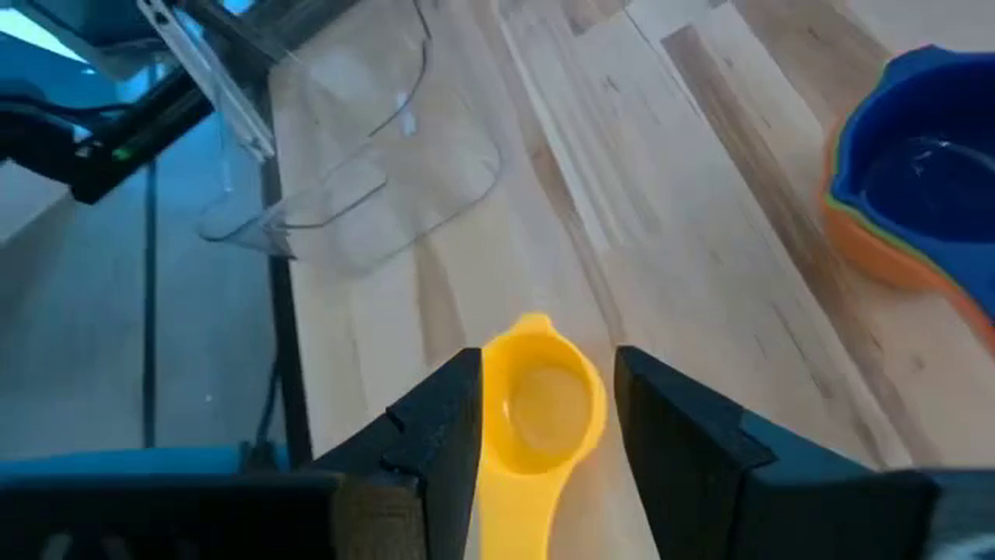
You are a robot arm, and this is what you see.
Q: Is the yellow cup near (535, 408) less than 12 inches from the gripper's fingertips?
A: yes
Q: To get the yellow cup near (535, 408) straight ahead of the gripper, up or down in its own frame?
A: down
